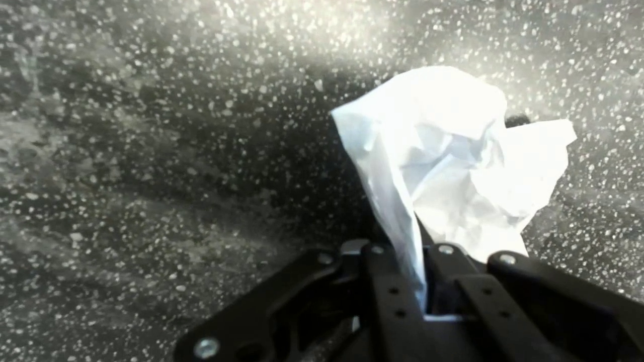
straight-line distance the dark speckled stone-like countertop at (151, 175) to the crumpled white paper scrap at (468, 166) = 0.13 m
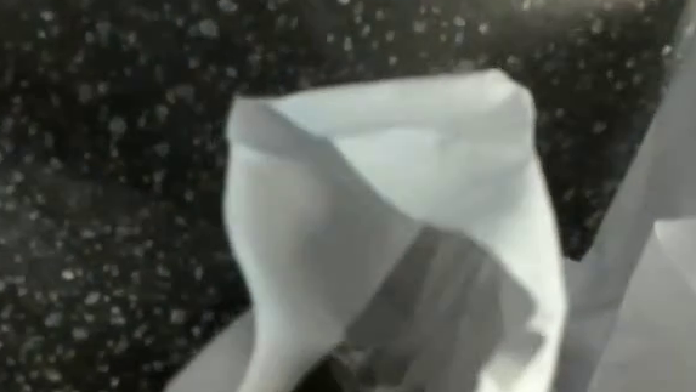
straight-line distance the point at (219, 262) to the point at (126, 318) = 0.02 m
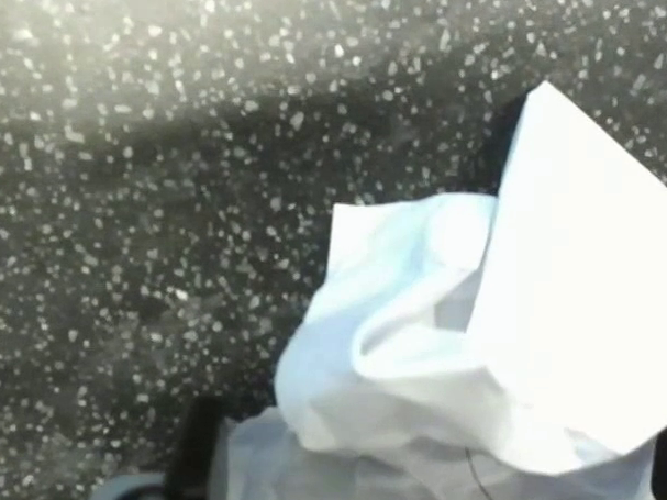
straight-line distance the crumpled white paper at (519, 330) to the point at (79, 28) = 0.11 m
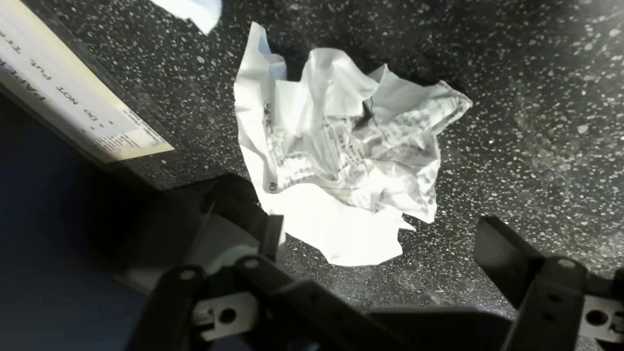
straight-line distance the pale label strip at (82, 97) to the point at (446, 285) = 0.36 m
